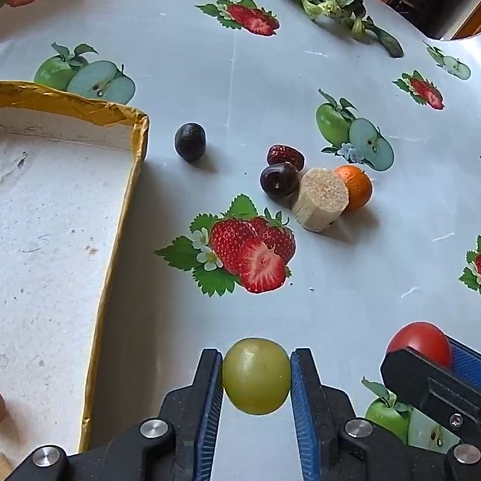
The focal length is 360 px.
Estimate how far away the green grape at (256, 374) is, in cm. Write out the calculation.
Physical size ≈ 2.6 cm
Endpoints: (256, 337), (256, 414)
Size in pixels = 414 - 337 = 77 px
Distance = focal length · physical size / size in pixels = 360 · 2.6 / 77 = 12.2 cm
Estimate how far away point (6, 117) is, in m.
0.201
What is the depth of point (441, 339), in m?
0.137
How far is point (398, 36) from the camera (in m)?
0.447
